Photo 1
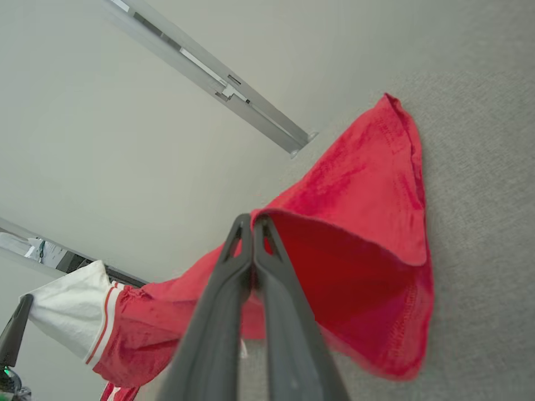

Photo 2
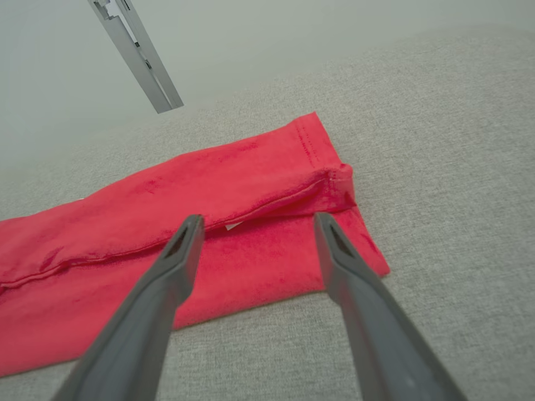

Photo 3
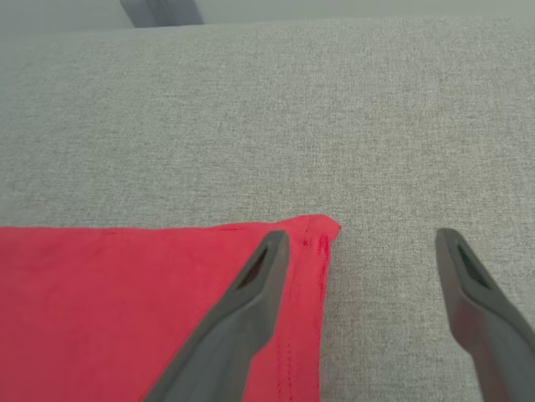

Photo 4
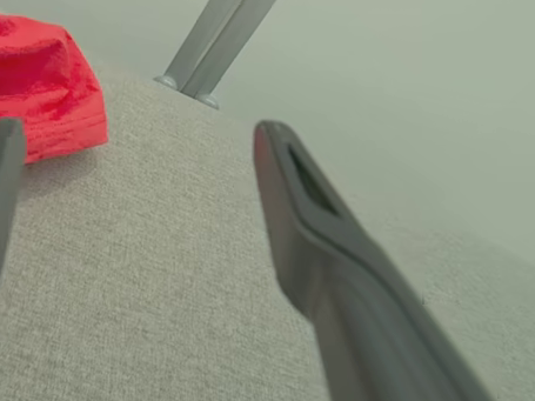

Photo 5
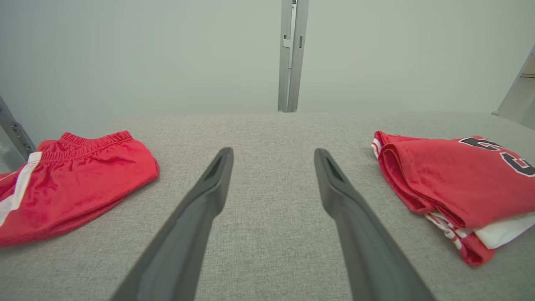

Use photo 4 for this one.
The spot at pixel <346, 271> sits 8.4 cm from the camera.
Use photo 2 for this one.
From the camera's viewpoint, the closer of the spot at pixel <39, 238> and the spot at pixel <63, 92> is the spot at pixel <39, 238>.
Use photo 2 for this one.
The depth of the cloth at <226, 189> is 19.7 cm.
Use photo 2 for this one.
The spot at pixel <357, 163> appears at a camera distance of 21.1 cm.
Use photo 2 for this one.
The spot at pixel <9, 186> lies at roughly 35.4 cm from the camera.
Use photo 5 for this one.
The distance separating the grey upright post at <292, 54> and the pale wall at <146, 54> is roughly 47.5 cm.
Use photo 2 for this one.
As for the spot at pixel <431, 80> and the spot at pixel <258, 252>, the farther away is the spot at pixel <431, 80>.
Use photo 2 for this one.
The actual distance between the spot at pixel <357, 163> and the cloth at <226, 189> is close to 10.0 cm.
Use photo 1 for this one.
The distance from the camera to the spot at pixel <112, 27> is 59.5 cm.
